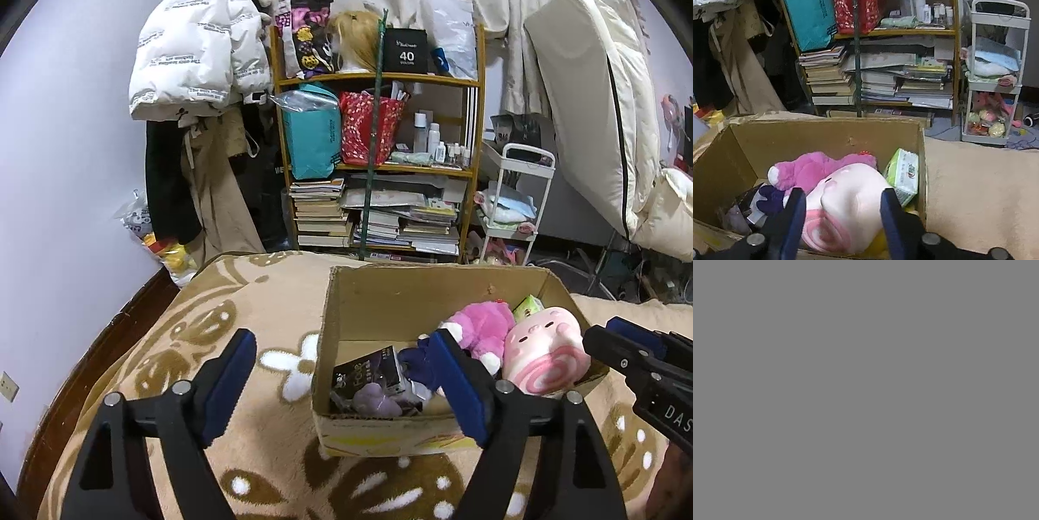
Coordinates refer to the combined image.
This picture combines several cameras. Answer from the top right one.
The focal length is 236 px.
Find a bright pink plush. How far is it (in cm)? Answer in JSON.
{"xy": [817, 167], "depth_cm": 21.8}
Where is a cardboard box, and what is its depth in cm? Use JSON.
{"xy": [752, 148], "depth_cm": 30.6}
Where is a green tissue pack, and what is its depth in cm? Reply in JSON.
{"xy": [903, 173], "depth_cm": 21.8}
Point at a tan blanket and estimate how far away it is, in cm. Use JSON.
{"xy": [1015, 205], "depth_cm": 22.8}
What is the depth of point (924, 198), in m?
0.156
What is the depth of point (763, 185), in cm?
26.4
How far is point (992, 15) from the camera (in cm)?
50.9
